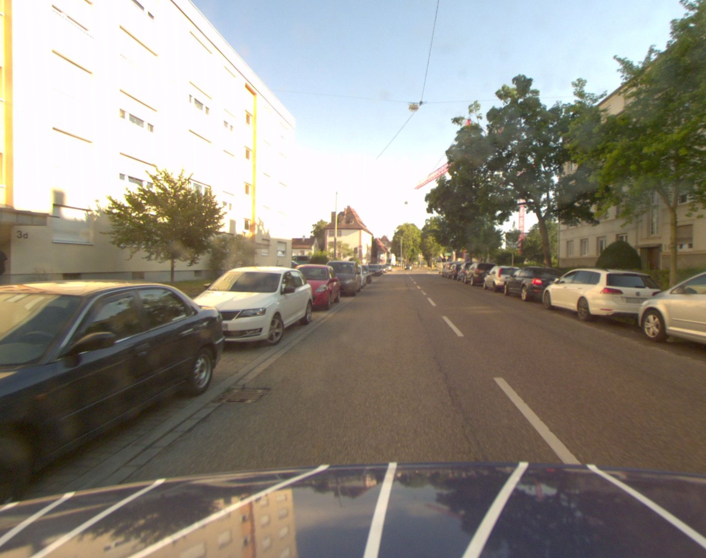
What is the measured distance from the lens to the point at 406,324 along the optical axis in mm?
9958

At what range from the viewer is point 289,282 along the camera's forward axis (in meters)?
8.92

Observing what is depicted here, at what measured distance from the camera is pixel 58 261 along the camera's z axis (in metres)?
15.4

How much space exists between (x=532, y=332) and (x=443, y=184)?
1773 cm

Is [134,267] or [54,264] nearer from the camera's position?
[54,264]

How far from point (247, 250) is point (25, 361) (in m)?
20.9

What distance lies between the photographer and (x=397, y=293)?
64.7 feet

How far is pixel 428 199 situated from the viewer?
98.8 feet

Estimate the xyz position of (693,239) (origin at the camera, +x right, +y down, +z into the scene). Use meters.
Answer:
(21.14, -2.46, 21.65)

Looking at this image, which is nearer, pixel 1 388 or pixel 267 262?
pixel 1 388

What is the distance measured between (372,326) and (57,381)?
8.02 m

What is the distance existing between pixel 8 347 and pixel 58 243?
13.7 metres

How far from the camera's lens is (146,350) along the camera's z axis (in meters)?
3.94

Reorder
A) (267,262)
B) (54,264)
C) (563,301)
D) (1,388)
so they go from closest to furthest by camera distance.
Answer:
1. (1,388)
2. (563,301)
3. (54,264)
4. (267,262)

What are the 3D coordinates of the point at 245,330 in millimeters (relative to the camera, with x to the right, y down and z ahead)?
(-1765, 868, 6837)

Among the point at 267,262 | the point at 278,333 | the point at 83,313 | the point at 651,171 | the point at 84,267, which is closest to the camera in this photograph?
the point at 83,313

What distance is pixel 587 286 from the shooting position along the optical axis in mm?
9680

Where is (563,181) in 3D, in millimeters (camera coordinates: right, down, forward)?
(15338, -7079, 26333)

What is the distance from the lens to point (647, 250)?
86.8 feet

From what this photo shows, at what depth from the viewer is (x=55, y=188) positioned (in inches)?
597

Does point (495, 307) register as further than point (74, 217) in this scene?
No

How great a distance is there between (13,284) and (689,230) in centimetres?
3337

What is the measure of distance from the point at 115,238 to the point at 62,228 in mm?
2342
